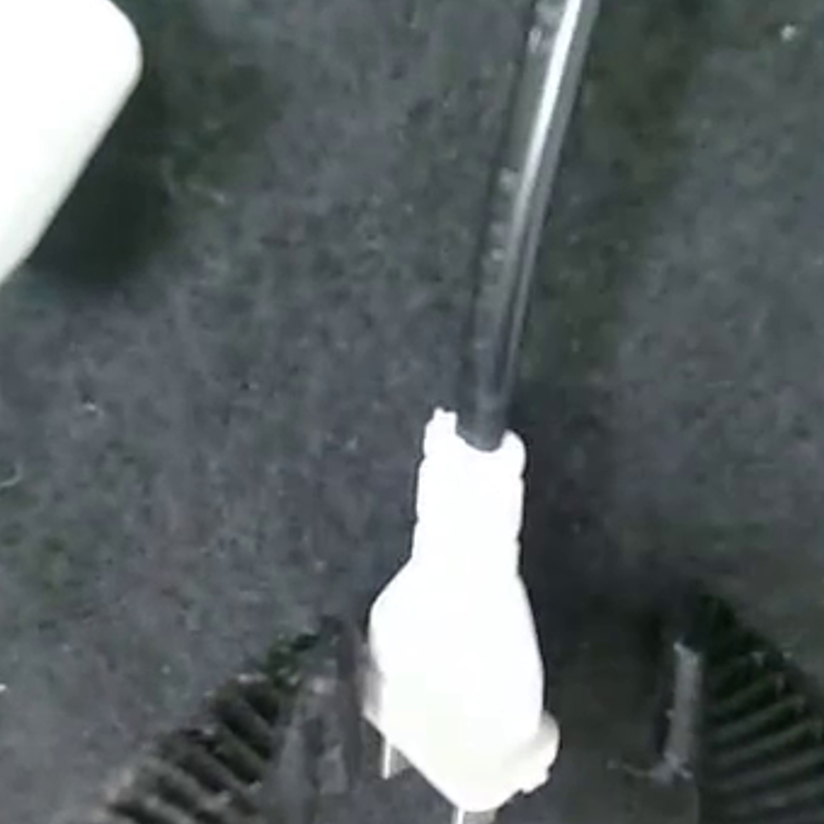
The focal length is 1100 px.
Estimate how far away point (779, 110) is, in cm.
9.5
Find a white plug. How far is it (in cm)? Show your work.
Location: (456, 679)
Endpoints: (369, 638), (531, 618)
Apparent span = √((531 - 369)² + (638 - 618)²) = 163 px
True span ≈ 1.8 cm
Depth = focal length × true span / apparent span = 1100 × 1.8 / 163 = 12.1 cm
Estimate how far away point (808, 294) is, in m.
0.102
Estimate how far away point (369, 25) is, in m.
0.093
